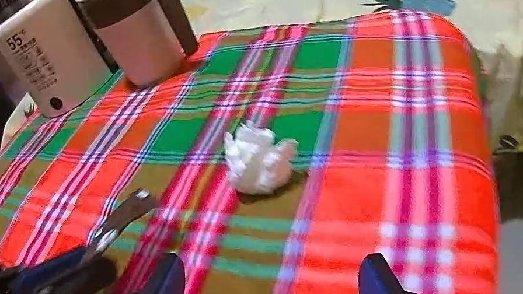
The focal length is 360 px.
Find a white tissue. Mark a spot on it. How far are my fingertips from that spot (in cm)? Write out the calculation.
Where the fingertips would meet: at (269, 272), depth ≈ 12.9 cm
White tissue: at (259, 165), depth ≈ 22.3 cm
Ahead = object depth − fingertip depth = 22.3 − 12.9 = 9.4 cm
Right of the fingertips ≈ -0.5 cm
Down from the fingertips ≈ -4.1 cm
Distance = √(ahead² + right² + down²) = √(9.4² + (-0.5)² + (-4.1)²) = 10.3 cm
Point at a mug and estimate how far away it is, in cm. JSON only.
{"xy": [139, 18], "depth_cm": 33.8}
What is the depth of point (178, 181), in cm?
26.9
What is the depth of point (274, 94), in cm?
30.6
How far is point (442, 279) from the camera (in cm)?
16.2
